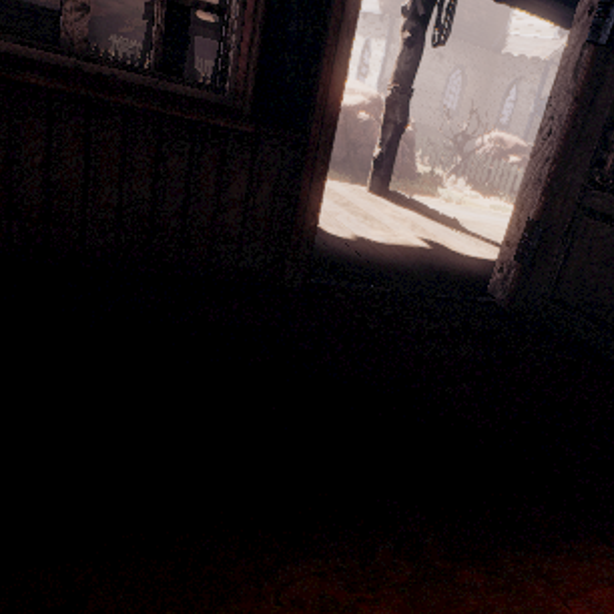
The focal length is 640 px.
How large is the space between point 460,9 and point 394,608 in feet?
114

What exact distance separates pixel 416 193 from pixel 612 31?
1250cm

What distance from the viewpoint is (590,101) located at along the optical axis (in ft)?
13.0

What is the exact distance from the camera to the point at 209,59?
40.9 m

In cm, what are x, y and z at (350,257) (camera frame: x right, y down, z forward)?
(35, -33, 481)

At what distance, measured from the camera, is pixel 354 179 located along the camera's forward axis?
1552 cm

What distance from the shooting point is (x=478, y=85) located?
108 feet

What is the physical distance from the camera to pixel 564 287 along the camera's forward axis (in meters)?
4.10

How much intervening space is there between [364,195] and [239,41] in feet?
14.6

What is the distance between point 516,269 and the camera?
14.3 feet

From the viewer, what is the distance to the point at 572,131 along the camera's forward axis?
4.05m

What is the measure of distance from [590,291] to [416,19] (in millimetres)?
4517

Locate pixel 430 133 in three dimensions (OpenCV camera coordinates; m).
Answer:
(6.42, -8.49, 33.07)

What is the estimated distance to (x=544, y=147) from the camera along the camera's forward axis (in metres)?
4.25

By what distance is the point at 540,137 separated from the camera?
14.1 ft

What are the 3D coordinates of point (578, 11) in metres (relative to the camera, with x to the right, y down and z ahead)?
(1.72, -1.83, 4.08)
